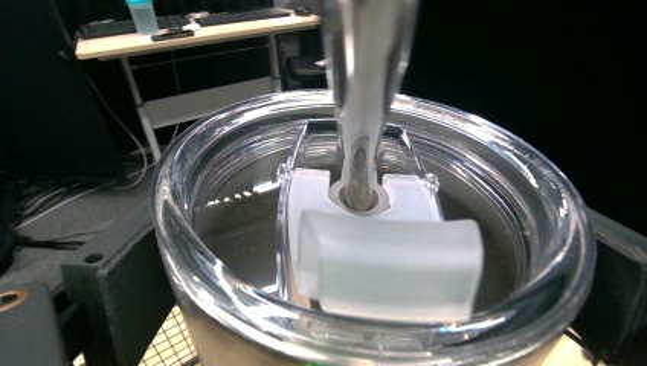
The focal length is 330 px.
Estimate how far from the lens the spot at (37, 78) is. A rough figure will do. 1.3 m.
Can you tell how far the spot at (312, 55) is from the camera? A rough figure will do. 2.2 m.
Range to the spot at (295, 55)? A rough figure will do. 2.2 m.
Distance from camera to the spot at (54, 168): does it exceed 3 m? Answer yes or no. No.
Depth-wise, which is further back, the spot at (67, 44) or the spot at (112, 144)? The spot at (112, 144).
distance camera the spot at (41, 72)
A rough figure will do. 1.3 m.
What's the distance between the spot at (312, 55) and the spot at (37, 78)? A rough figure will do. 1.5 m.
